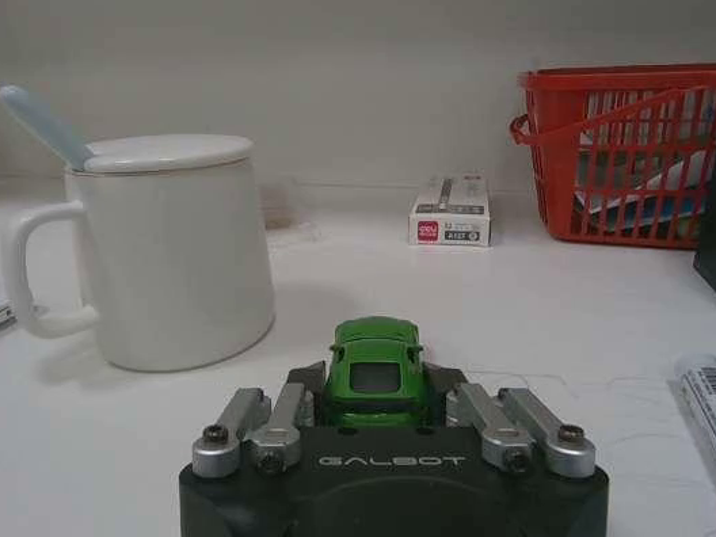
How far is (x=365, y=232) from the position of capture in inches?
16.75

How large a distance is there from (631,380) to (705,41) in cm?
37.8

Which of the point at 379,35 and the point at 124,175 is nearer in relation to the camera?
the point at 124,175

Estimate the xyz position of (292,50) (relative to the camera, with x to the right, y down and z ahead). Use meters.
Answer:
(-0.070, -0.229, 0.551)

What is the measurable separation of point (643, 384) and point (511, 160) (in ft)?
1.14

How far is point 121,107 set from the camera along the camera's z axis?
0.63 metres

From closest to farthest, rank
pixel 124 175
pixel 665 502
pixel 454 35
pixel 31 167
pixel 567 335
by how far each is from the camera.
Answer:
pixel 665 502 < pixel 124 175 < pixel 567 335 < pixel 454 35 < pixel 31 167

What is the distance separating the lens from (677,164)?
0.34 m

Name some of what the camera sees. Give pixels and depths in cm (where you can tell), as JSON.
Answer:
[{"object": "mug", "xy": [152, 248], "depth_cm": 21.8}, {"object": "green toy car", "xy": [377, 366]}, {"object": "bench", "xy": [84, 473], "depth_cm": 18.2}]

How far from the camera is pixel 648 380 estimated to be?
22.5cm

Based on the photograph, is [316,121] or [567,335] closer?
[567,335]

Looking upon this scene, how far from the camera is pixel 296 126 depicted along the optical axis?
581 mm

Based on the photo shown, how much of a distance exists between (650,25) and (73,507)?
0.54 metres

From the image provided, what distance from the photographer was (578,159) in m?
0.35

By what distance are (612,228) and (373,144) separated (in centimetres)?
27.3

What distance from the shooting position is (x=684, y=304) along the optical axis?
28.8 cm

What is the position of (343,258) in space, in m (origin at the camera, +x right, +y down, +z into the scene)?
(-0.010, -0.007, 0.369)

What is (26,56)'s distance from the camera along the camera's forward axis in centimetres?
64.2
